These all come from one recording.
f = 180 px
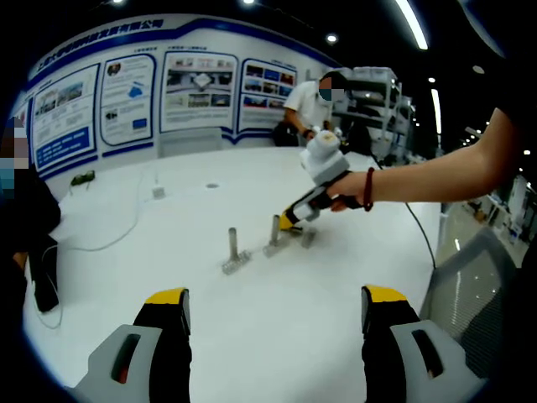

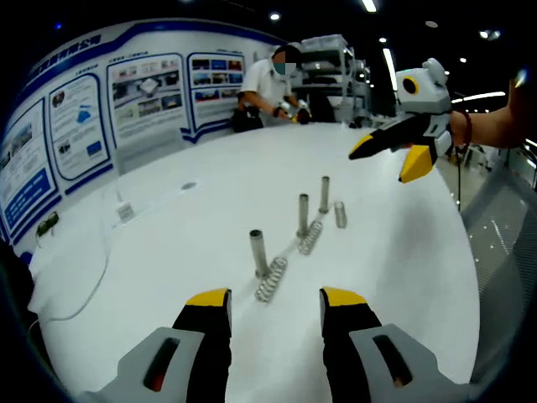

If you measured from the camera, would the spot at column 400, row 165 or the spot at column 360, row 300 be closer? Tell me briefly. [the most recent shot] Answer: I'd say the spot at column 360, row 300.
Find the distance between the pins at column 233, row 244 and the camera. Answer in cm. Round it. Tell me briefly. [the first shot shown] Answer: I'd estimate 26 centimeters.
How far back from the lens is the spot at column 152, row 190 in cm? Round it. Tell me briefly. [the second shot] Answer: Approximately 41 centimeters.
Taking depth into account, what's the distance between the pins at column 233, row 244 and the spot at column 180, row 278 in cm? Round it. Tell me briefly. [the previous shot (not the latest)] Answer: It comes to 10 centimeters.
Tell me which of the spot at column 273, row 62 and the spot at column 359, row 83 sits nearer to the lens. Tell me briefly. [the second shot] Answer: It's the spot at column 273, row 62.
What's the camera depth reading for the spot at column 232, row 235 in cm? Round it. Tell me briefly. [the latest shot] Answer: Around 24 centimeters.
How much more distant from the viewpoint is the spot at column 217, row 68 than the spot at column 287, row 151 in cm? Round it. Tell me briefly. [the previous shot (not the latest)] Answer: Depth difference is 45 centimeters.
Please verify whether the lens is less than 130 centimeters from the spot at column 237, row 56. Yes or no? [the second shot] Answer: No
